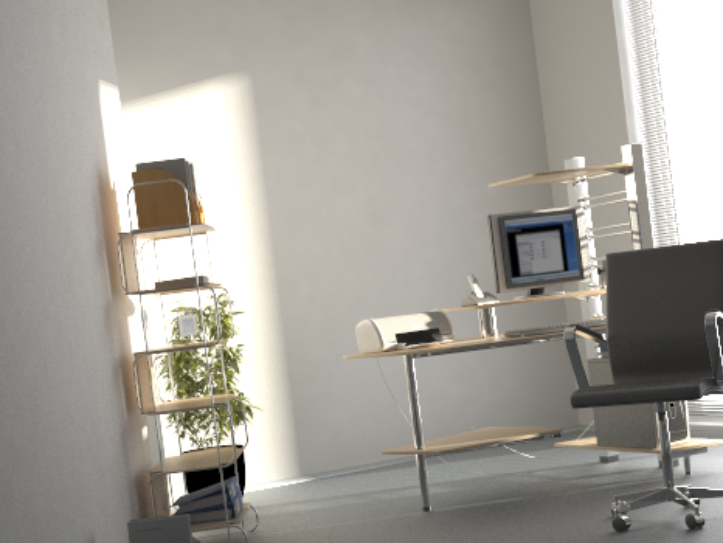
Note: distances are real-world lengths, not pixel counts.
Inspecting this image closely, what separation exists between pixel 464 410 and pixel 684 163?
1.93 m

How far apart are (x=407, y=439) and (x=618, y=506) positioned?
2.74 metres

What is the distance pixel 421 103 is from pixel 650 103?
1351mm

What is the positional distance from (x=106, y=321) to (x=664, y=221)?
12.4 ft

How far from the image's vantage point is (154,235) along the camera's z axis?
595 cm

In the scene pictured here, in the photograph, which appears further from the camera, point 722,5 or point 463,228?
point 463,228

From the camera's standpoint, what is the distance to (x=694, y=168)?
25.6 ft

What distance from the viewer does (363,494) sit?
6.95 metres

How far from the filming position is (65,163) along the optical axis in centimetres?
509

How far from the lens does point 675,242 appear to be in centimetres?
780

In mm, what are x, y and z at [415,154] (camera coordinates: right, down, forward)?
(318, -696, 8270)

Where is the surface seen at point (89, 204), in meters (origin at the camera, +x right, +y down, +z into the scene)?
(-1.08, -0.27, 5.45)

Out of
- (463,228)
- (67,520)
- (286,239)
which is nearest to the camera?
(67,520)

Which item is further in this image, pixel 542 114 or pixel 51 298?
pixel 542 114

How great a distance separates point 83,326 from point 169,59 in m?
2.93

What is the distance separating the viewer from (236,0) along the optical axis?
7811 mm

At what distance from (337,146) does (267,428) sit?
169cm

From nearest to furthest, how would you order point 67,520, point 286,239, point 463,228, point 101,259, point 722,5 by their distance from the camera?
point 67,520 < point 101,259 < point 722,5 < point 286,239 < point 463,228

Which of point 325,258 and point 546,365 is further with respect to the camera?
point 546,365

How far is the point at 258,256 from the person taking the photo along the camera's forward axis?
7.75m

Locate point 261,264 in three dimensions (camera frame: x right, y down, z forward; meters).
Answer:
(-0.57, -0.04, 7.76)

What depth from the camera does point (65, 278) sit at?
482cm

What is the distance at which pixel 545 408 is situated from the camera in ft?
28.1
